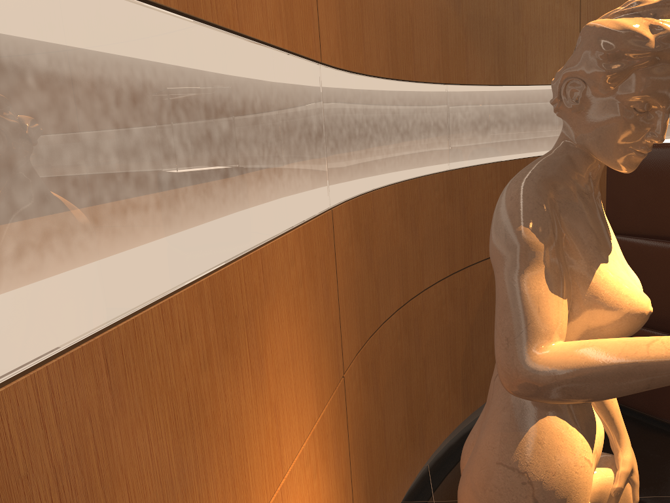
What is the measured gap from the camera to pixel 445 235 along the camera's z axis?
110 inches

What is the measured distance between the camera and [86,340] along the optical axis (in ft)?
2.18

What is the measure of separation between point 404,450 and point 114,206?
81.7 inches

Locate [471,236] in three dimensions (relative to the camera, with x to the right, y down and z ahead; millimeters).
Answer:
(712, -80, 3029)

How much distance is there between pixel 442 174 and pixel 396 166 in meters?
0.48

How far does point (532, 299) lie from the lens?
2.84 ft

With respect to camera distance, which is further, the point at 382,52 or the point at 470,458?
the point at 382,52

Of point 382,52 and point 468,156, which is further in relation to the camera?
point 468,156

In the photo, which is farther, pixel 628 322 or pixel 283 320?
pixel 283 320

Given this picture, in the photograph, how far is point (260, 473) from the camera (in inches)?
44.7

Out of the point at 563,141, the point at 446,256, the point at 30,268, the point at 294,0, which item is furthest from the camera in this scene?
the point at 446,256

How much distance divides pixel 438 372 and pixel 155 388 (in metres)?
2.22

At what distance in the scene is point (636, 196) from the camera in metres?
3.02

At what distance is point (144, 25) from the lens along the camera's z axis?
31.0 inches

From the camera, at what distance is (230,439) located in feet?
3.32

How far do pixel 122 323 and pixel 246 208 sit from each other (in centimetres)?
43

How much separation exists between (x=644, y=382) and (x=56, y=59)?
825 mm

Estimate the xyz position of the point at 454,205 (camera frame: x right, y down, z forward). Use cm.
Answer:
(59, -22, 287)

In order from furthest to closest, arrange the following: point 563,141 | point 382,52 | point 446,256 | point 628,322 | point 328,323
point 446,256 → point 382,52 → point 328,323 → point 563,141 → point 628,322

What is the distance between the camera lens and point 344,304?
1.80 m

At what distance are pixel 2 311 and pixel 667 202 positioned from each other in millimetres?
3074

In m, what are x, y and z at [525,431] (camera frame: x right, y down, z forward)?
(0.31, 0.29, 0.93)

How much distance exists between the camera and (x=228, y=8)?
1.03 meters
